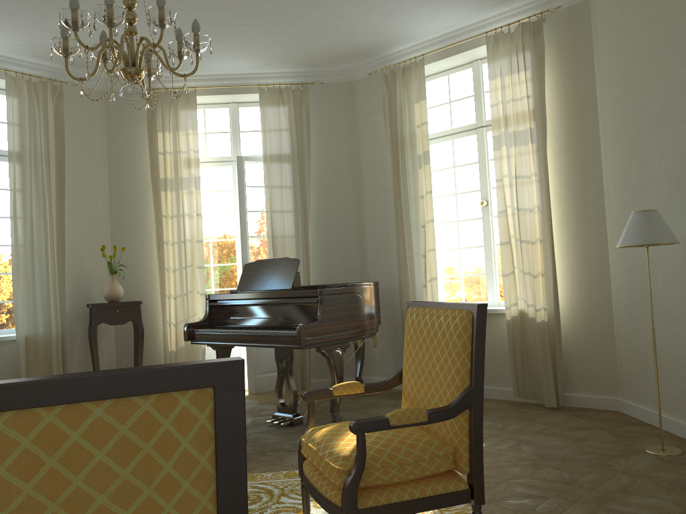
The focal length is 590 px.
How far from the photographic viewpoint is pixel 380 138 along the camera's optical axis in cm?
658

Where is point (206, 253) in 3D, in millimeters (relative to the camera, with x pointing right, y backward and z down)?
(-1612, -6992, -35)

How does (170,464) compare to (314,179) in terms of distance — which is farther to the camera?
(314,179)

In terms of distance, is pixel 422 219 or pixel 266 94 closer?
pixel 422 219

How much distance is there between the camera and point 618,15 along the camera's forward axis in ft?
15.2

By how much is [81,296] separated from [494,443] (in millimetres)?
4507

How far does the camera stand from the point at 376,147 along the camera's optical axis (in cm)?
662

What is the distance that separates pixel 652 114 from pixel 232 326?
3.70 meters

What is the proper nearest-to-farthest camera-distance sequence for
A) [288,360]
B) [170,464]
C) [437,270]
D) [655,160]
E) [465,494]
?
[170,464] → [465,494] → [655,160] → [288,360] → [437,270]

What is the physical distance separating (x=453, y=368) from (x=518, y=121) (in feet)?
11.6

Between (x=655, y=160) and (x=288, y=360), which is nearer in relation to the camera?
(x=655, y=160)

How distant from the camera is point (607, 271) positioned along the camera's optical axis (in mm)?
4990

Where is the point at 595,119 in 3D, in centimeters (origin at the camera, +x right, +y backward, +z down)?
(215, -504, -117)

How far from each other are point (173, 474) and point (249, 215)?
233 inches

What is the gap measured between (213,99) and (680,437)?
566 centimetres

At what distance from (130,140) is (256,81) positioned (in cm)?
157

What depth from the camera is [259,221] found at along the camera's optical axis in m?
6.84

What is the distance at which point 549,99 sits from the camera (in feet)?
17.4

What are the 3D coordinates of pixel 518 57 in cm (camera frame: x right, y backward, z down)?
(157, -530, -179)

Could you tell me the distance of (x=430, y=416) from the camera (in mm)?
2220

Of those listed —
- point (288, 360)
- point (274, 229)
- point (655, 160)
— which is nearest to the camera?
point (655, 160)

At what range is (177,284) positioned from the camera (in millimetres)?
6454

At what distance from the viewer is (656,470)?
3.46 m
